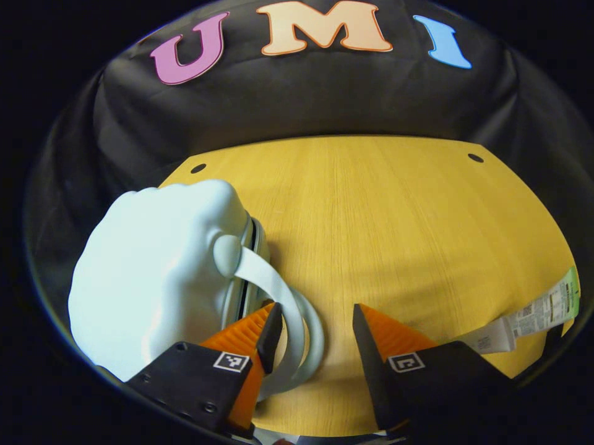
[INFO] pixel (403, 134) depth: 0.51 m
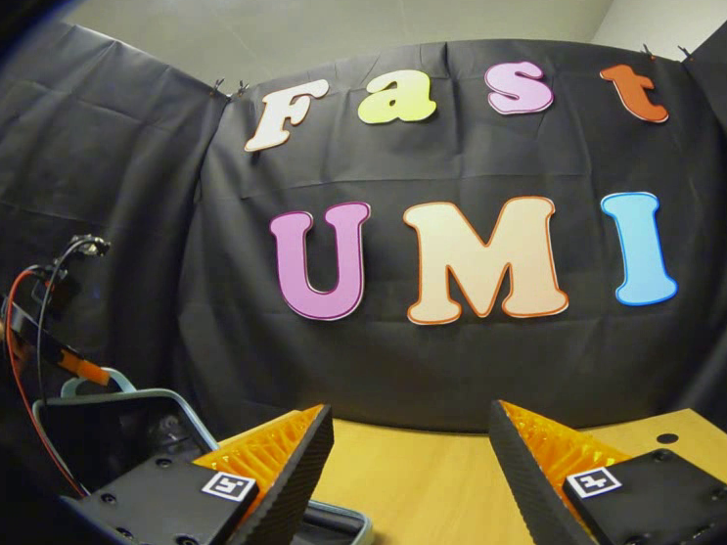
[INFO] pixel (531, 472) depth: 0.07 m
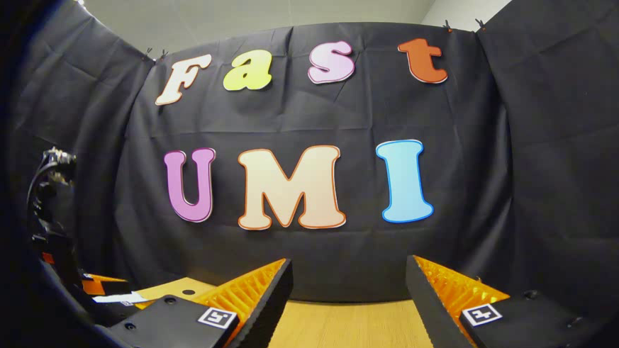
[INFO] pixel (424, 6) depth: 1.44 m
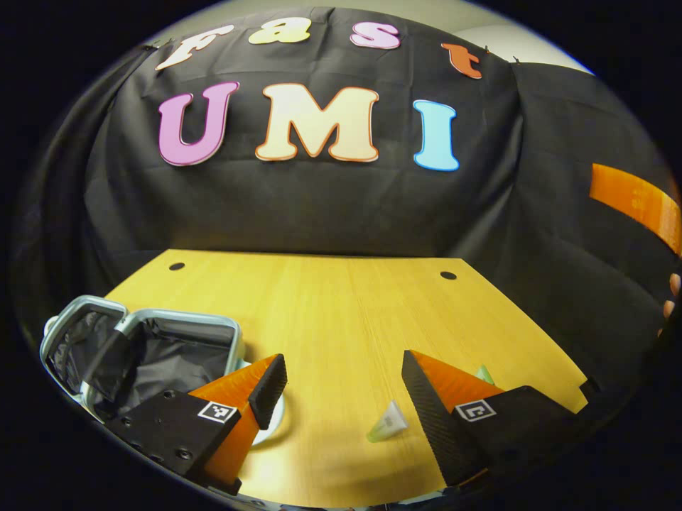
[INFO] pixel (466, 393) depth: 0.08 m
